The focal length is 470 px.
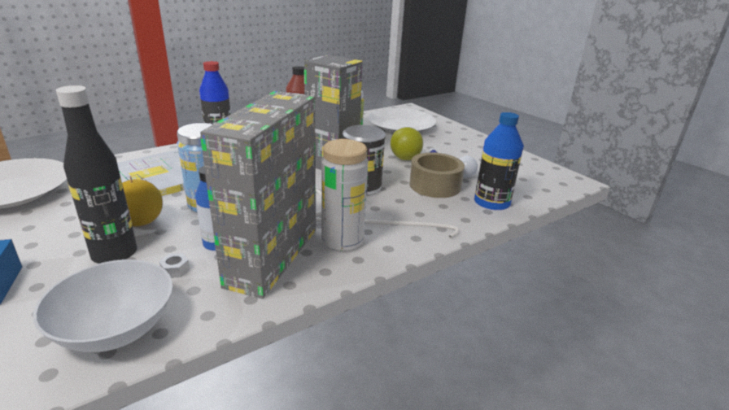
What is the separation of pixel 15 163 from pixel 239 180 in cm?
60.0

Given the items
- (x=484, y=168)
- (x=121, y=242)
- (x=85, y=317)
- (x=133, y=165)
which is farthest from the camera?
(x=133, y=165)

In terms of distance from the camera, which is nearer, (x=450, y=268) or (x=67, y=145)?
(x=67, y=145)

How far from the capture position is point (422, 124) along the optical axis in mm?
1164

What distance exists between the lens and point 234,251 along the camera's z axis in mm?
561

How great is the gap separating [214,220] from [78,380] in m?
0.21

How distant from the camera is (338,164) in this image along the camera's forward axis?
616mm

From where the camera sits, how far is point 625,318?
4.898ft

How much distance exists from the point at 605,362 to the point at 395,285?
0.99m

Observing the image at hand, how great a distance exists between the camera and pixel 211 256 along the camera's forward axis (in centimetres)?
65.8

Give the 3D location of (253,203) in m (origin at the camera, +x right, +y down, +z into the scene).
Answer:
(-0.123, -0.001, 0.518)

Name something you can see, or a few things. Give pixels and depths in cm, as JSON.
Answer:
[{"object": "nut", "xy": [175, 264], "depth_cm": 61.1}, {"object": "box", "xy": [261, 189], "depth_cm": 52.5}, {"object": "bottle", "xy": [499, 164], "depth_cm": 77.1}]

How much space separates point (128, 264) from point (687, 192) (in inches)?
101.94

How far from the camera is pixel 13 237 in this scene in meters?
0.68

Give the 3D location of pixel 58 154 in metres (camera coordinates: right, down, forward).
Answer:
(-1.563, -0.255, 2.382)

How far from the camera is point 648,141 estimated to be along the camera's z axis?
192.5 centimetres

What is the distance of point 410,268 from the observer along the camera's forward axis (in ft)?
2.15

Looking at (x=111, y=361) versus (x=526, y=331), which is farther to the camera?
(x=526, y=331)
